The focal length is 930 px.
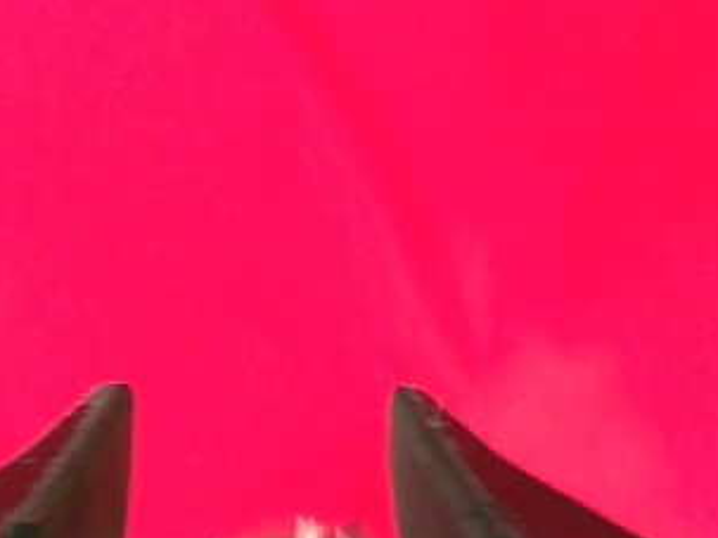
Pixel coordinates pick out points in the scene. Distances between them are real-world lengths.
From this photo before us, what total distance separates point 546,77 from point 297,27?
0.09 m

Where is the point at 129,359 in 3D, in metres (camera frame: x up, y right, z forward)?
(-0.041, -0.105, 0.414)

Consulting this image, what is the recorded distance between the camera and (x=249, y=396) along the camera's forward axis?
39.0cm

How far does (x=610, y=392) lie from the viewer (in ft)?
1.07

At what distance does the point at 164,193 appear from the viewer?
0.39 m

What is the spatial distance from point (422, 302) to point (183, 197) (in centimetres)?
11.1

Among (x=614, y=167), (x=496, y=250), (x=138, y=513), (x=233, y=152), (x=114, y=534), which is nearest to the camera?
(x=114, y=534)

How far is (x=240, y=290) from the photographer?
15.03 inches

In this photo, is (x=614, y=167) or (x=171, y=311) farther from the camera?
(x=171, y=311)

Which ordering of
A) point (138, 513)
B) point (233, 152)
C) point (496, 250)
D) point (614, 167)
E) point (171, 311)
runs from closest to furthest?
1. point (614, 167)
2. point (496, 250)
3. point (233, 152)
4. point (171, 311)
5. point (138, 513)

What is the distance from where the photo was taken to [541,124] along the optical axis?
1.037 ft

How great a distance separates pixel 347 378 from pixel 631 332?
0.360ft

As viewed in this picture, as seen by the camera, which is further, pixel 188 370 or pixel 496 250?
pixel 188 370

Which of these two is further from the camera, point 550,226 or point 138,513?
point 138,513

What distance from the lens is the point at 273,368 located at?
0.38 m

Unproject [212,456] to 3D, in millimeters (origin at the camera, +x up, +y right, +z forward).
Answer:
(-83, -65, 405)

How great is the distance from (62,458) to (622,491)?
0.26m

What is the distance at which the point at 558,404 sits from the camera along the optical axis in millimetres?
336

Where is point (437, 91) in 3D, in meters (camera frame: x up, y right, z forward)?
(0.061, 0.026, 0.328)

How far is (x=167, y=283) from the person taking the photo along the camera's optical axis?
15.64 inches

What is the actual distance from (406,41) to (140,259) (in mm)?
153

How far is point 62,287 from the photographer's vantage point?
42.3 cm

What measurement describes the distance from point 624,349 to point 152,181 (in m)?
0.20
